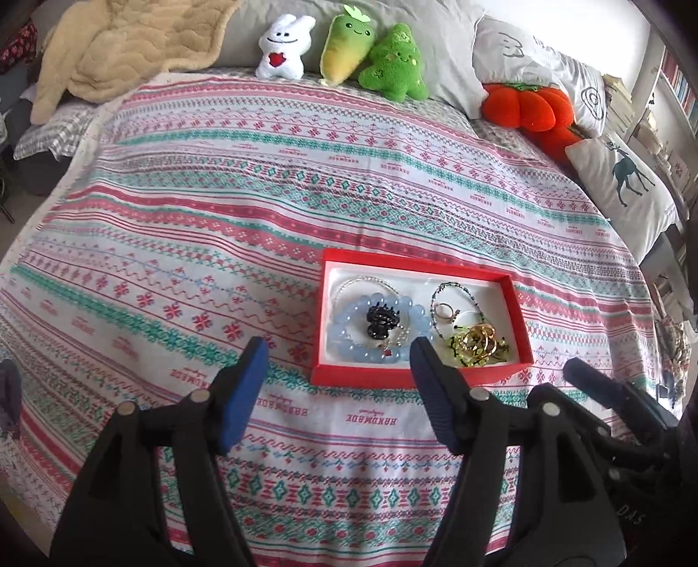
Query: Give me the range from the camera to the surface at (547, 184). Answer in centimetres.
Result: 35 cm.
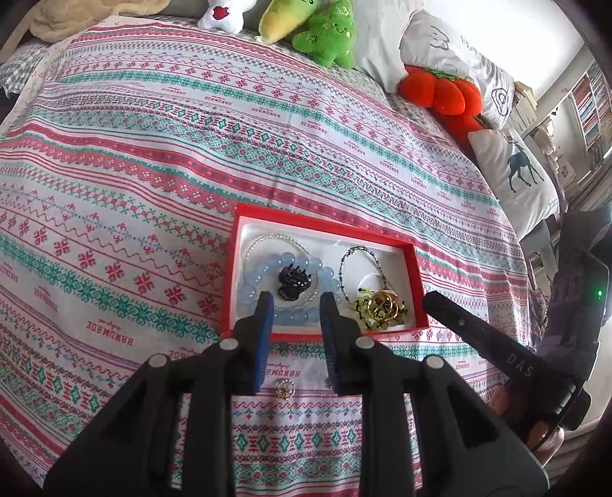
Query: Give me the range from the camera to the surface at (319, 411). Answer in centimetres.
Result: 17 cm.
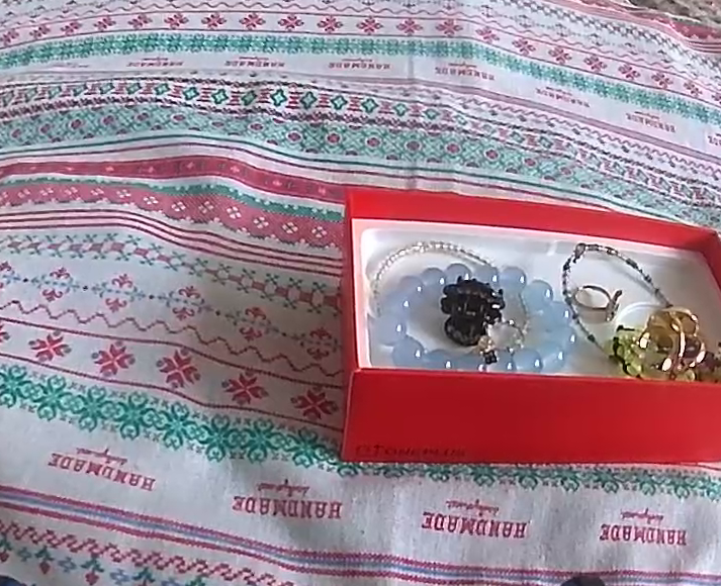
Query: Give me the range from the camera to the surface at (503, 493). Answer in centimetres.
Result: 21 cm.
